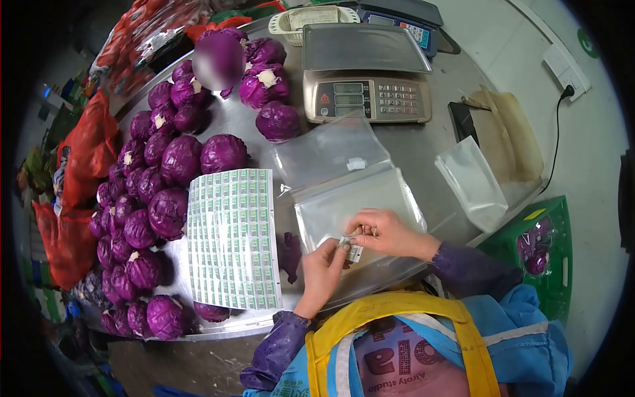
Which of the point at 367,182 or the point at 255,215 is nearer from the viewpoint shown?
the point at 255,215

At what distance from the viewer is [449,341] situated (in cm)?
15.1

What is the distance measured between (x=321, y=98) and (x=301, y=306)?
454 millimetres

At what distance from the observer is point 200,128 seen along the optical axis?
0.527 metres

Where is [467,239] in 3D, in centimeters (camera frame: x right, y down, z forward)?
(35.9, 9.1, 41.4)

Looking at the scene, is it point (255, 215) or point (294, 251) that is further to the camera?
point (294, 251)

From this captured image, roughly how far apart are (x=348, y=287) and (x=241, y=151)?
15.87 inches

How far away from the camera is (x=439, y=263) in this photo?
26.9cm

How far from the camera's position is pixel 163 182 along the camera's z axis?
1.358 ft

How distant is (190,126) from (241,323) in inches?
22.20

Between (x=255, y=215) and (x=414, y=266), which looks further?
(x=414, y=266)

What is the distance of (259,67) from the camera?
1.341ft

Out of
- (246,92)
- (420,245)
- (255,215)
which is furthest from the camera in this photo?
(246,92)

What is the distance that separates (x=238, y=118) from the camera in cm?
53.1

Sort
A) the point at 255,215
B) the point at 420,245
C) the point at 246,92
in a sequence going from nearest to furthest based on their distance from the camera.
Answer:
the point at 420,245 → the point at 255,215 → the point at 246,92

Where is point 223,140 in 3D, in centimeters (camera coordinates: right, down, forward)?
(-22.3, -13.9, 40.3)

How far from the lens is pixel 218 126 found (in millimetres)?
532

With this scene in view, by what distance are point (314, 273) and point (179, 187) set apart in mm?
403

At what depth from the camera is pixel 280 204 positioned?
482 millimetres

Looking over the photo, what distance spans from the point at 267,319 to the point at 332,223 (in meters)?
0.282

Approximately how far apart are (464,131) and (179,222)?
1.242m

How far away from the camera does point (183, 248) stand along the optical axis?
0.464 m

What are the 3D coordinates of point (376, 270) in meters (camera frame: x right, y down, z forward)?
(0.121, 0.154, 0.436)
